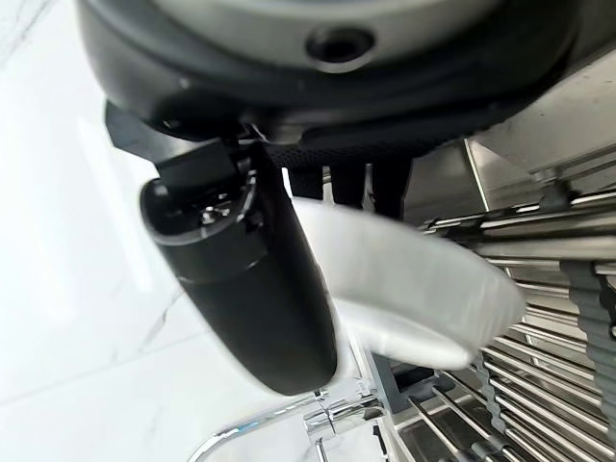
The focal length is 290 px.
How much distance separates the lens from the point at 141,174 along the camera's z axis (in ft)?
1.485

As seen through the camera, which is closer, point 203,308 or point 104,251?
point 203,308

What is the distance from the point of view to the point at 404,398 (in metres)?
0.324

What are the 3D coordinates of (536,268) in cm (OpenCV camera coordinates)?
(12.6, 1.5, 15.9)

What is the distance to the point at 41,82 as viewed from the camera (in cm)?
43.8

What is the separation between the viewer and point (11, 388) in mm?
417

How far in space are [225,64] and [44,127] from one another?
0.571 metres

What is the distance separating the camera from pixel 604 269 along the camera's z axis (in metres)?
0.124

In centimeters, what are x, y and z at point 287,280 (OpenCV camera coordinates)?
(-0.4, 0.9, 6.2)

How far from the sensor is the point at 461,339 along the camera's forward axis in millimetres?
112

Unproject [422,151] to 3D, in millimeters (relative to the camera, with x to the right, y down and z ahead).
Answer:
(35, -27, 88)

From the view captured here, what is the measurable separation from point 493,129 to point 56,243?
556 mm

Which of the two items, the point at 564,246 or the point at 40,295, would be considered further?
the point at 40,295

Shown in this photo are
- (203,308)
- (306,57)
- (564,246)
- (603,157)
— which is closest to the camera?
(306,57)

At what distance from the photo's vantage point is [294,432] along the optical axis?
468 millimetres

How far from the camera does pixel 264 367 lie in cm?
7.2

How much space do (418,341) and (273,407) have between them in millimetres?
426

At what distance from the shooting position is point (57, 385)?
1.400 feet

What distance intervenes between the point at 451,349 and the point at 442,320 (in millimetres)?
18

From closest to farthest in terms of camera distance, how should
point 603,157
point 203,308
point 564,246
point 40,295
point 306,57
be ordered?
point 306,57 → point 203,308 → point 603,157 → point 564,246 → point 40,295

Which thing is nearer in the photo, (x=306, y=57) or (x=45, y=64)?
(x=306, y=57)

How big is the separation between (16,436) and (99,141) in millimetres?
457

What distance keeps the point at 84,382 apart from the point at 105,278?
0.515ft
